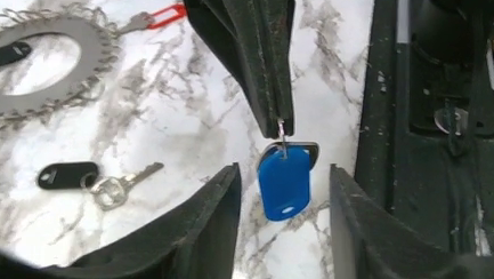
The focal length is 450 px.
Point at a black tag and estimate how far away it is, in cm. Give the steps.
Position in the image: (73, 175)
Edges: (37, 178), (98, 174)
Apparent size = √((98 − 37)² + (178 − 174)²) = 61 px
Physical size ≈ 4.7 cm
Distance from the camera = focal length × physical size / apparent size = 450 × 4.7 / 61 = 34.7 cm
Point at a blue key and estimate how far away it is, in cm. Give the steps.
Position in the image: (283, 174)
Edges: (259, 183), (309, 183)
Apparent size = 309 − 259 = 50 px
Physical size ≈ 2.0 cm
Distance from the camera = focal length × physical size / apparent size = 450 × 2.0 / 50 = 18.0 cm
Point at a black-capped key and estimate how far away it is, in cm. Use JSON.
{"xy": [5, 55], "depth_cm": 41.7}
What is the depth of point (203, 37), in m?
0.196
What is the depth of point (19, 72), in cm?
41.0
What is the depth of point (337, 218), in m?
0.123
